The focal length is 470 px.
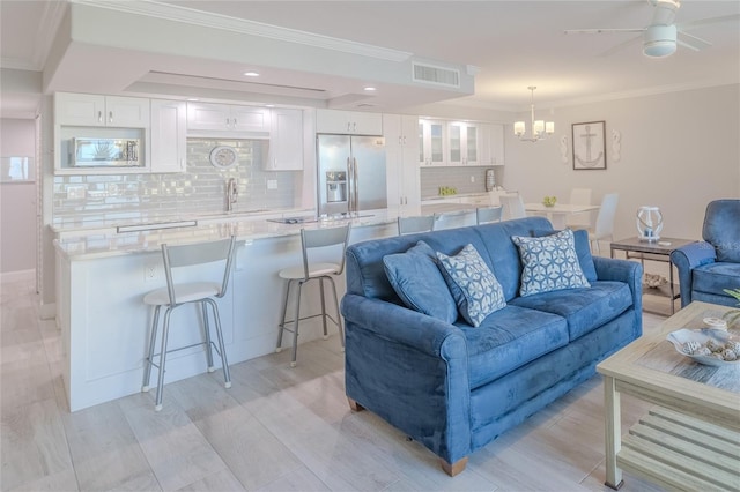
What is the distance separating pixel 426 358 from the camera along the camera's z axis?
2039mm

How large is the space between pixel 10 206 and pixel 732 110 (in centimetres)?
976

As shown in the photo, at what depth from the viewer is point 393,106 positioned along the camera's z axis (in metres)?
5.81

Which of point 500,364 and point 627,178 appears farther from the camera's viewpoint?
point 627,178

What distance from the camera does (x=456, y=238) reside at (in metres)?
2.99

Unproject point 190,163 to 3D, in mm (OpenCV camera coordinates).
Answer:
(-2115, -973, 5480)

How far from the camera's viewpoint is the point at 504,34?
13.0ft

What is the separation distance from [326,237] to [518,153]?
621 centimetres

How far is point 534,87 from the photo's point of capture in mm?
6363

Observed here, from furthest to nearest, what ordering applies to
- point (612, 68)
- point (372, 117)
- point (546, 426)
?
point (372, 117) → point (612, 68) → point (546, 426)

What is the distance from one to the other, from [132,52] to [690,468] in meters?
3.81

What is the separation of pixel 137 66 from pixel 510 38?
10.1 feet

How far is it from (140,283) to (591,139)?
22.9ft

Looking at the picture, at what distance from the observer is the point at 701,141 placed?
6309mm

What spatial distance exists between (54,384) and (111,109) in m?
2.78

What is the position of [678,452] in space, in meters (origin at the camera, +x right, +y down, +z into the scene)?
(1.25, 0.84, 1.90)

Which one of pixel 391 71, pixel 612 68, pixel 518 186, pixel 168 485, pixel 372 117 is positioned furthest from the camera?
pixel 518 186

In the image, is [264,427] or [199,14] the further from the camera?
[199,14]

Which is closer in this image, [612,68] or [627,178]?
[612,68]

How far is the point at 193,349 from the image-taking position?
3.17m

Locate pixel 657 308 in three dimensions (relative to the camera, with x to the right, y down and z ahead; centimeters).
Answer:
(272, 60, 441)

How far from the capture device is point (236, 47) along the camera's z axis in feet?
11.5

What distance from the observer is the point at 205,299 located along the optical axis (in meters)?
2.88
